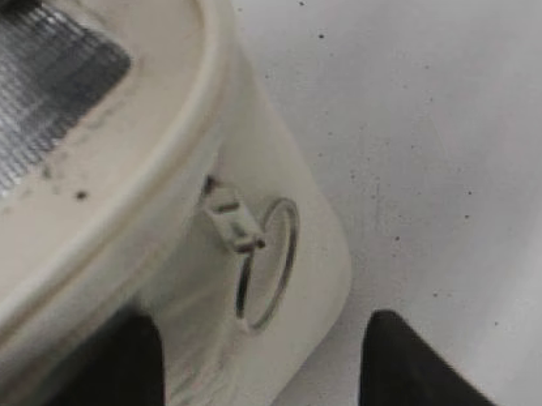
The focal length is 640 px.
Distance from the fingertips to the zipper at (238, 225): 3 centimetres.
